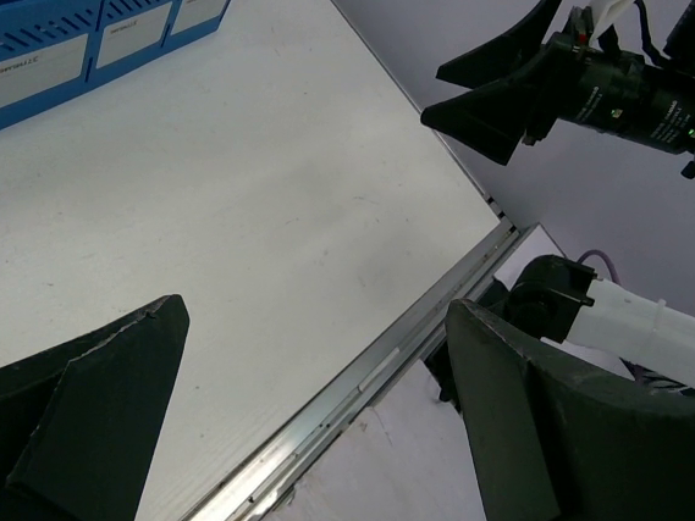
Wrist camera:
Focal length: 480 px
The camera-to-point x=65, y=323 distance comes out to 35.4 cm.
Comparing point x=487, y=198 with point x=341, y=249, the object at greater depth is point x=487, y=198.
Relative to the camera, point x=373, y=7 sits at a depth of 79.5 cm.
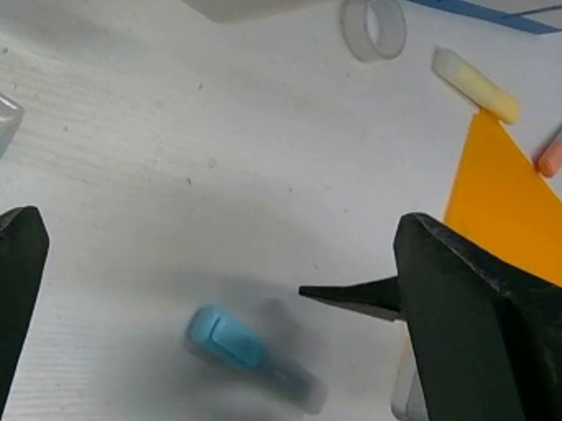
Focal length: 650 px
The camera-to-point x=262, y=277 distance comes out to 41.1 cm.
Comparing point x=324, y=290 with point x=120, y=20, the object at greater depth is point x=324, y=290.
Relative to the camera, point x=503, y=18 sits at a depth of 58.0 cm.
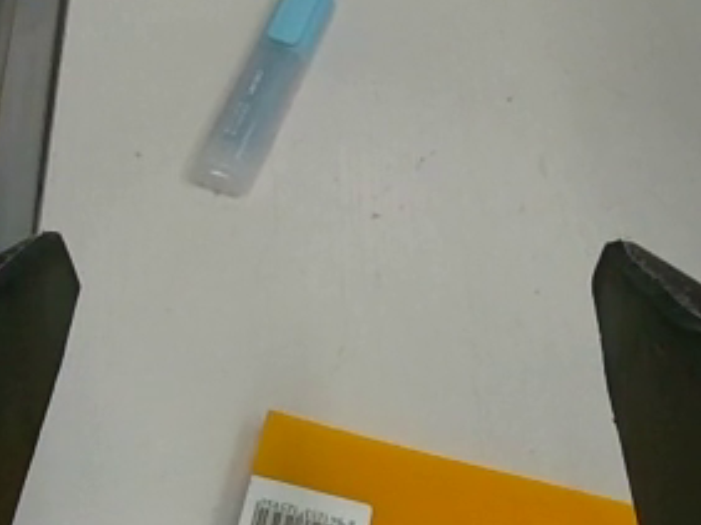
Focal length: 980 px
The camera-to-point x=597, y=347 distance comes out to 38.2 cm.
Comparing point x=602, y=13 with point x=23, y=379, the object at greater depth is point x=602, y=13.
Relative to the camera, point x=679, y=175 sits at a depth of 42.6 cm.
